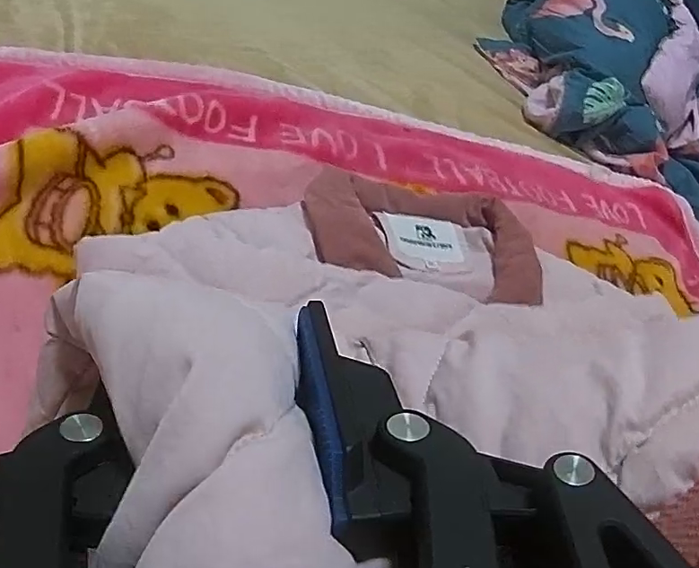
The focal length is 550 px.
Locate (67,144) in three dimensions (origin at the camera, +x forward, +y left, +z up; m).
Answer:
(0.417, 0.239, 0.116)

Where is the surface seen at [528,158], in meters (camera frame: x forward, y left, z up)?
(0.745, -0.260, 0.167)

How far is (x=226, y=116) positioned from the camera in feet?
1.818

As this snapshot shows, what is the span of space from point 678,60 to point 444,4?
0.640m

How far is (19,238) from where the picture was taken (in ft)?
1.203

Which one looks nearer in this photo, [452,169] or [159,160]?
[159,160]

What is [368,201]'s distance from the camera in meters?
0.516

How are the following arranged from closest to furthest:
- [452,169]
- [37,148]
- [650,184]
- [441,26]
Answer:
[37,148] < [452,169] < [650,184] < [441,26]

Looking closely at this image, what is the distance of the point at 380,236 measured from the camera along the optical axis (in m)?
0.495

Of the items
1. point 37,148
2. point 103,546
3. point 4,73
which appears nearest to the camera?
point 103,546

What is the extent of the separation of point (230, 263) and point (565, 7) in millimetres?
967

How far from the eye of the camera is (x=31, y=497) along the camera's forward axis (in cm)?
6.1

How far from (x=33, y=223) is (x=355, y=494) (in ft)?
1.312

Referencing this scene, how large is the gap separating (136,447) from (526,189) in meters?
0.676

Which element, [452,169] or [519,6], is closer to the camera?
[452,169]

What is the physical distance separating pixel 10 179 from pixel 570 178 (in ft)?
2.344

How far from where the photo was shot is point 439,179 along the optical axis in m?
0.621

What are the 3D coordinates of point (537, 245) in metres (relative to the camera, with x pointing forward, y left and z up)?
(0.604, -0.214, 0.037)

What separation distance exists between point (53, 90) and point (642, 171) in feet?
2.907

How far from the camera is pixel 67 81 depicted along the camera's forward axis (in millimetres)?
497

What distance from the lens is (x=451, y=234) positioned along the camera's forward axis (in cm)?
52.9

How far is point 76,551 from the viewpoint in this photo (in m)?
0.059
